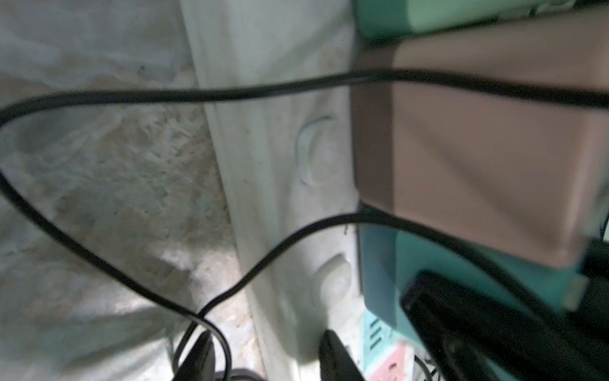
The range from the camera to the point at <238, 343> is 0.114 meters.
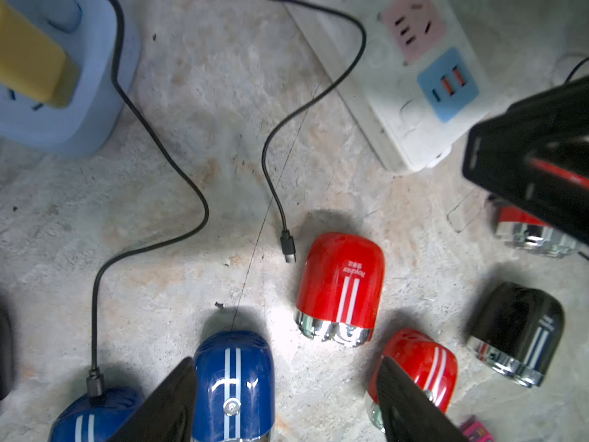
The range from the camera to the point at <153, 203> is 0.166 meters.
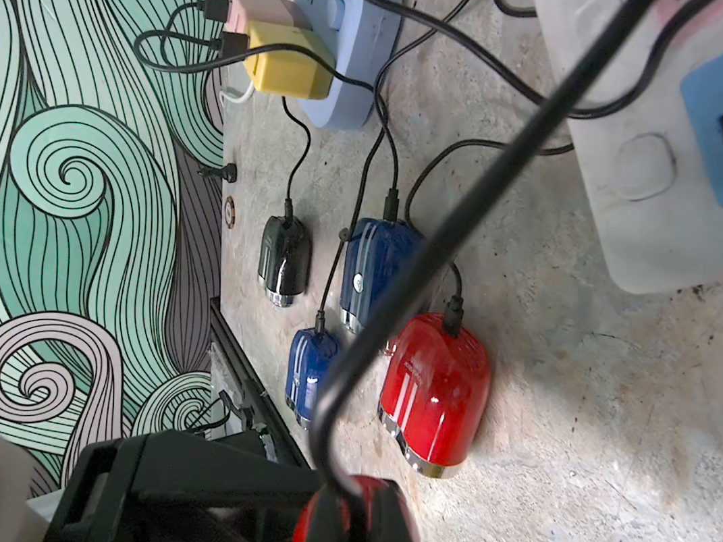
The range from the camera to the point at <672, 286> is 0.124 meters.
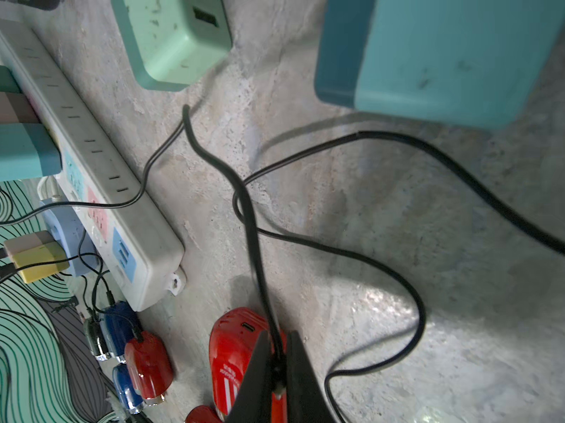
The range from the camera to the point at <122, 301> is 0.303 meters.
